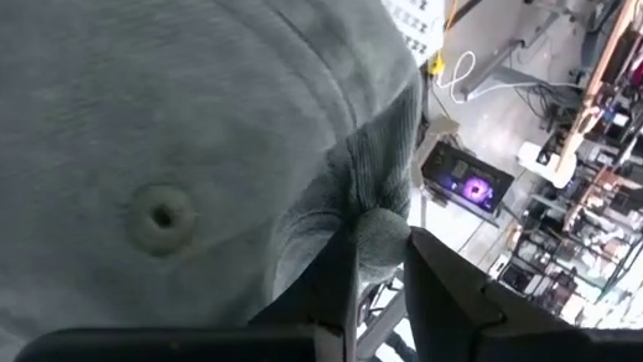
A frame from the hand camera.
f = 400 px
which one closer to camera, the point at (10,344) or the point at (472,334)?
point at (472,334)
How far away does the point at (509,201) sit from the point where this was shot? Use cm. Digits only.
228.5
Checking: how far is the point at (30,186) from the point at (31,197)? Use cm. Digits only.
0.3
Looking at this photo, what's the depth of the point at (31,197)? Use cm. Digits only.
11.0
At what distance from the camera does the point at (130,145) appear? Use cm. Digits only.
10.8
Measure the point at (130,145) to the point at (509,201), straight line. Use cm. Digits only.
246.6
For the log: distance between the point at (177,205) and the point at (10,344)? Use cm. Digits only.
6.7
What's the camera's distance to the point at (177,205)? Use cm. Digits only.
11.3
